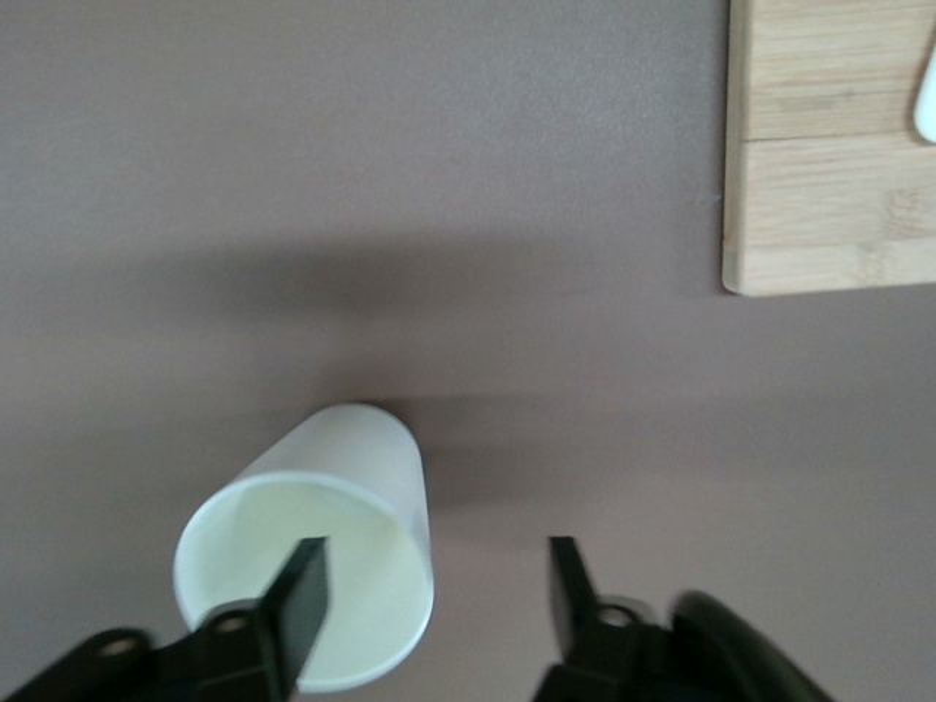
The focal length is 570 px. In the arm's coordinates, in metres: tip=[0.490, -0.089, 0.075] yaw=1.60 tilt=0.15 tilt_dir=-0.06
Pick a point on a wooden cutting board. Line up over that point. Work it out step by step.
Wooden cutting board: pixel (827, 148)
Going straight down, the gripper lands at: (436, 539)
Gap right in the picture ≈ 0.138 m
Gap up in the picture ≈ 0.116 m
Picture right, in the arm's axes = (cos(yaw), sin(yaw)) = (cos(1.60), sin(1.60)) = (-0.029, 1.000)
Picture up, in the arm's axes = (-sin(yaw), cos(yaw)) = (-1.000, -0.029)
Move = gap right · picture right + gap up · picture up = 0.138 · (-0.029, 1.000) + 0.116 · (-1.000, -0.029) = (-0.120, 0.135) m
Target = tip + move = (0.490, -0.089) + (-0.120, 0.135) = (0.370, 0.046) m
Distance to move = √((-0.120)² + 0.135²) = 0.181 m
Lined up to begin with (within 0.02 m)? 0.181 ≥ 0.02, so no
